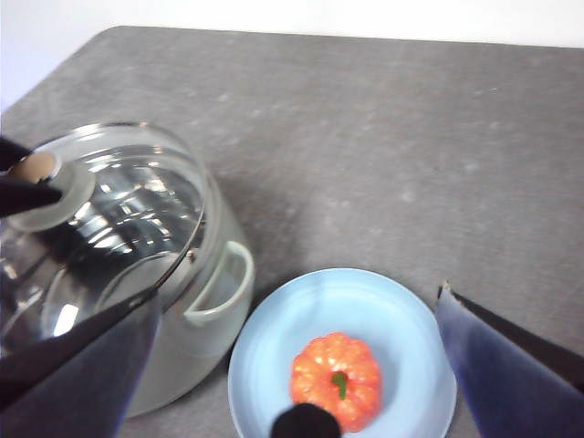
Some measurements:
- Q: fingertip offset to the orange-red pumpkin at (x=337, y=377) in gripper frame?
- 3.0 cm right, 16.3 cm down, 14.3 cm forward
- Pick whichever of the blue plate at (x=392, y=319) and the sage-green steamer at (x=206, y=300) is closer to the fingertips.
- the sage-green steamer
